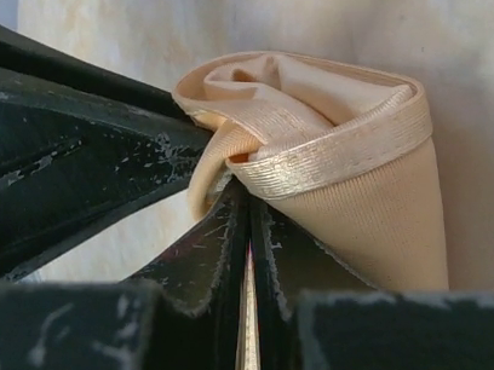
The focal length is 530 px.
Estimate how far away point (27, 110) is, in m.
0.12
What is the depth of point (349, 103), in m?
0.11
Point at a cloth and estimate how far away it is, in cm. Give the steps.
Position in the image: (320, 123)
Endpoints: (195, 171), (436, 171)
Apparent size = 436 − 195 = 241 px
Physical size ≈ 5.4 cm
Depth = focal length × physical size / apparent size = 530 × 5.4 / 241 = 11.9 cm
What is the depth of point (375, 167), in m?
0.10
